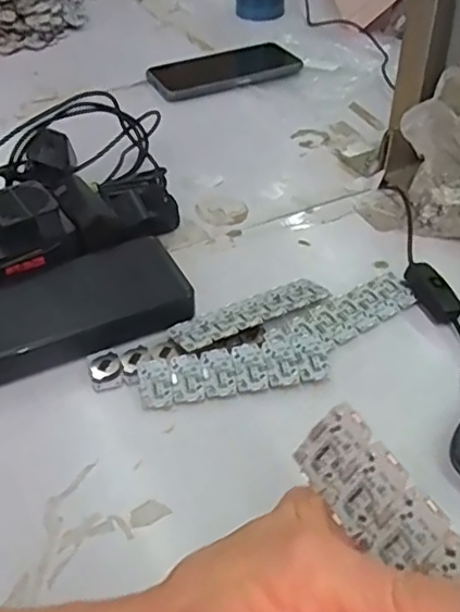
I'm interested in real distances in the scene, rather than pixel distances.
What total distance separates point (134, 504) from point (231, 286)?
0.530 feet

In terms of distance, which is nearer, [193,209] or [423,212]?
[423,212]

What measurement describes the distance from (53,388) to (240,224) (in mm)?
206

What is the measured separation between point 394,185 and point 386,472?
370mm

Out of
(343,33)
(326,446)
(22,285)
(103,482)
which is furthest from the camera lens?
(343,33)

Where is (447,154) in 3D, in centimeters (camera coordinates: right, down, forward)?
(15.5, -10.8, 46.5)

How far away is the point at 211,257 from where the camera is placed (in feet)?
1.517

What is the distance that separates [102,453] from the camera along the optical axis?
1.120 feet

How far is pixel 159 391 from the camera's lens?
365mm

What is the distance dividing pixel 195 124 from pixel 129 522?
425 mm

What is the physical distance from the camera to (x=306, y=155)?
596mm

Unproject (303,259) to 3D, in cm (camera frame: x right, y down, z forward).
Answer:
(5.2, -3.3, 46.2)

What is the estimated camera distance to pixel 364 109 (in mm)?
667

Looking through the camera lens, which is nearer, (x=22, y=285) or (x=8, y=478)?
(x=8, y=478)

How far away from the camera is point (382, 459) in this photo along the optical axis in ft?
0.704

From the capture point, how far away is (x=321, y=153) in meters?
0.601

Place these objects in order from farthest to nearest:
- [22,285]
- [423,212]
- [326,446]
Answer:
[423,212] > [22,285] > [326,446]

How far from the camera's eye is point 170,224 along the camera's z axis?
0.494 meters

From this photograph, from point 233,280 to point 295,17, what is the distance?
0.554 metres

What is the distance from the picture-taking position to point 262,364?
0.376m

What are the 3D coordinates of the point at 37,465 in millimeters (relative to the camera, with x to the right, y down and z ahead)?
(-99, 82, 337)

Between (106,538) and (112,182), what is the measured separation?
0.297 m

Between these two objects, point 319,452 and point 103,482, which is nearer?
point 319,452
